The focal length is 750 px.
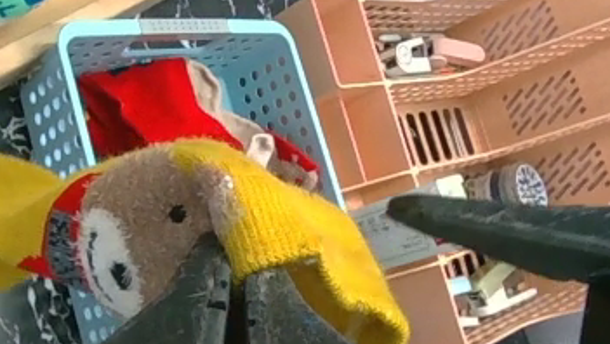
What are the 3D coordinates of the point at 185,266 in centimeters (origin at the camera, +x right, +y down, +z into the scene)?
(-2.0, 1.5, 12.2)

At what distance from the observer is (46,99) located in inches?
18.79

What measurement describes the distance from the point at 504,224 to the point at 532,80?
700 mm

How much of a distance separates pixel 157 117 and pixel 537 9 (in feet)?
1.596

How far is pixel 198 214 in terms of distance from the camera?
13.9 cm

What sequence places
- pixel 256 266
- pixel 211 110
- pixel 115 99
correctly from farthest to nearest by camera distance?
pixel 211 110 > pixel 115 99 > pixel 256 266

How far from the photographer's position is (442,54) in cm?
84.4

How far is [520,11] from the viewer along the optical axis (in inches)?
32.83

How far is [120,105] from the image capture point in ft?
1.662

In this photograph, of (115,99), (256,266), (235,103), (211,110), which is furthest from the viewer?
(235,103)

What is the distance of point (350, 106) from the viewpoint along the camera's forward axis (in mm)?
678

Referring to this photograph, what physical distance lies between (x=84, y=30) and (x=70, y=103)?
0.048 meters

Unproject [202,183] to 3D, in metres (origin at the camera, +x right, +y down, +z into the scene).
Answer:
(-0.019, 0.002, 0.136)

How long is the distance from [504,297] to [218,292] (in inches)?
29.08

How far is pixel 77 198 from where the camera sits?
0.566ft

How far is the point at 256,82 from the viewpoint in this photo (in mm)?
621

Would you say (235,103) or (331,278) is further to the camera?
(235,103)

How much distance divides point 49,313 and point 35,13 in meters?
0.215

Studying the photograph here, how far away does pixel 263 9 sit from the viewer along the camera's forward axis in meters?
0.713

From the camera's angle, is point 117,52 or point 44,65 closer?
point 44,65

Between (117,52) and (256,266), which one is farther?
(117,52)

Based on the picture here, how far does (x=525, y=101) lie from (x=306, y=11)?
1.093ft

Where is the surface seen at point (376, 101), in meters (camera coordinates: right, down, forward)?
(0.061, -0.062, 0.664)
